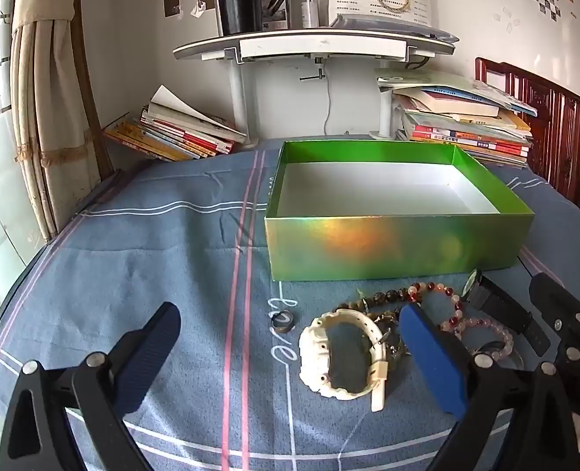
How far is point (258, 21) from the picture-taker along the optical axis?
12.87 inches

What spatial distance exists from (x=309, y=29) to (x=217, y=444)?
46.6 cm

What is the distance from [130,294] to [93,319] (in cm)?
5.4

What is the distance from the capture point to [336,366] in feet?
0.601

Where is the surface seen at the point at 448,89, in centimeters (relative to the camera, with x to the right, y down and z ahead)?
(28.2, -25.7, 36.7)

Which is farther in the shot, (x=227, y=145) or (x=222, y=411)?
(x=227, y=145)

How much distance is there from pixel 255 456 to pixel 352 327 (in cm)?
12.8

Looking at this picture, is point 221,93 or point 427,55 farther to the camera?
point 221,93

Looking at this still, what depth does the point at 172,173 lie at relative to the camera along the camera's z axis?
497 millimetres

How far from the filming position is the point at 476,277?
195mm

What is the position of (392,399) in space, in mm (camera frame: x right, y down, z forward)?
(72, 116, 155)

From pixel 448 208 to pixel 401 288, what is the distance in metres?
0.175

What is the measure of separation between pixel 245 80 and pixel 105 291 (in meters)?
0.564

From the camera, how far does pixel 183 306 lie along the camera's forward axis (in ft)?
0.770

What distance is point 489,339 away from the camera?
17.5cm

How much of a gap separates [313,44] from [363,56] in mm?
85

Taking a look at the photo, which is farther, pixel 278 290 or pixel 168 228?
pixel 168 228

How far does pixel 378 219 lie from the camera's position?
0.672 ft

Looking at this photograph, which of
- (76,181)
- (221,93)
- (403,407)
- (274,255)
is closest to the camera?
(403,407)

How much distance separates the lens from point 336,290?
24.5 centimetres

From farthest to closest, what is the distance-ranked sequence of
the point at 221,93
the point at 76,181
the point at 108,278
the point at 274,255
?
the point at 221,93 > the point at 76,181 > the point at 108,278 > the point at 274,255

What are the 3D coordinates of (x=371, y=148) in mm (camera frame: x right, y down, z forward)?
(119, -125, 366)

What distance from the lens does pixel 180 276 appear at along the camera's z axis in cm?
26.6
